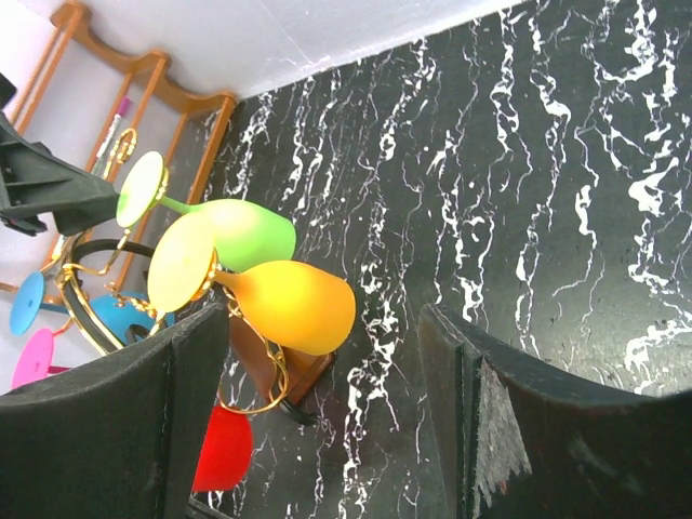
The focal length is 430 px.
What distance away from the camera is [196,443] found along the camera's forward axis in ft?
0.381

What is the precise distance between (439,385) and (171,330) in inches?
3.04

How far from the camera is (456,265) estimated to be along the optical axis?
18.90 inches

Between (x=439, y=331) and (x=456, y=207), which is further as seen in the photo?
(x=456, y=207)

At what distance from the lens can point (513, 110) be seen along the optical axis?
0.500 metres

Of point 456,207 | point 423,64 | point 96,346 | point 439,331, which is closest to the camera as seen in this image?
point 439,331

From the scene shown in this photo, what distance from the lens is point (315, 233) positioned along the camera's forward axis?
623 mm

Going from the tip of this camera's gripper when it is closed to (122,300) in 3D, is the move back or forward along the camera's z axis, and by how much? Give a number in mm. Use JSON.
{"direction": "forward", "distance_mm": 249}

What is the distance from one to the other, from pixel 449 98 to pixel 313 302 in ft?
1.167

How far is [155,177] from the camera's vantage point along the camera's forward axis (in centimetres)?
36.8

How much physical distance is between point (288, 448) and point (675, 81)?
580mm

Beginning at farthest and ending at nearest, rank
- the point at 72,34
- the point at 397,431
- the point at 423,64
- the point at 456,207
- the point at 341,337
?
the point at 72,34
the point at 423,64
the point at 456,207
the point at 397,431
the point at 341,337

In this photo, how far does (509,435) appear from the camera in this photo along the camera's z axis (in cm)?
7.7

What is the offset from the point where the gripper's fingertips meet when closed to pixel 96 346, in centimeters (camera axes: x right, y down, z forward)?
(-19.2, 5.0, 18.8)

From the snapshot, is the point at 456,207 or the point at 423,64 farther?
the point at 423,64

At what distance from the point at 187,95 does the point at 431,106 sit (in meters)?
0.577

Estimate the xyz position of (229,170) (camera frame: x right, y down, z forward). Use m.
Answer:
(-0.221, -0.176, 0.801)

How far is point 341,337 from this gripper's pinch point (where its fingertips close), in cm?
26.1

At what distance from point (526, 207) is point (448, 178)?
104mm

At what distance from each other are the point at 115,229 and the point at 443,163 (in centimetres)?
62.3

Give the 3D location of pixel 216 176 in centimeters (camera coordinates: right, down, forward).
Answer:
(-25.2, -16.8, 82.2)

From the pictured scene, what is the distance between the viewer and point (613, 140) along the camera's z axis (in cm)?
42.5

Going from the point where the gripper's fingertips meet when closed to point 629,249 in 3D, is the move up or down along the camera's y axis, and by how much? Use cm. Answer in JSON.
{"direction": "up", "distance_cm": 3.0}

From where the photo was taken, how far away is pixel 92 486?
68 mm

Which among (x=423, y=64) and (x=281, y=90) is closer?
(x=423, y=64)

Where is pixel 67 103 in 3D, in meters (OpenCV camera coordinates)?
(-0.524, -0.301, 0.790)

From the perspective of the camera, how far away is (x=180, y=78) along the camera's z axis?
33.87 inches
